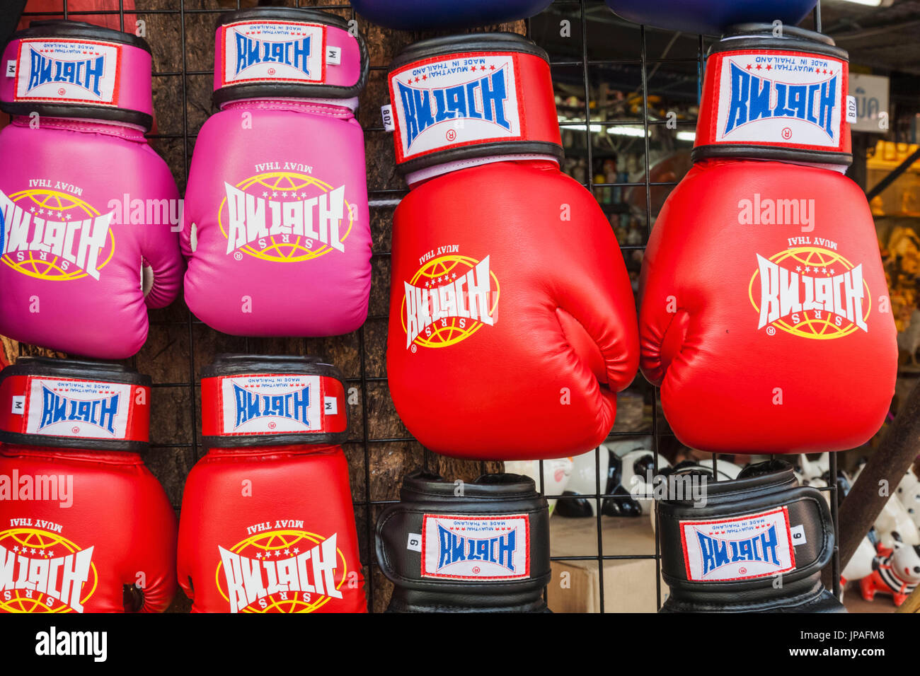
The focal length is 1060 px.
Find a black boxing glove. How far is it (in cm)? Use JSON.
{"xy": [748, 545], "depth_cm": 66.4}
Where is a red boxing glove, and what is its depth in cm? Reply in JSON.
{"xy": [500, 262], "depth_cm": 65.7}
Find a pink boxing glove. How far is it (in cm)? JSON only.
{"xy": [282, 181], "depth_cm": 67.9}
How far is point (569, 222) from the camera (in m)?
0.675
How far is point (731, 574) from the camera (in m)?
0.664
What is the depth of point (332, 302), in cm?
68.0
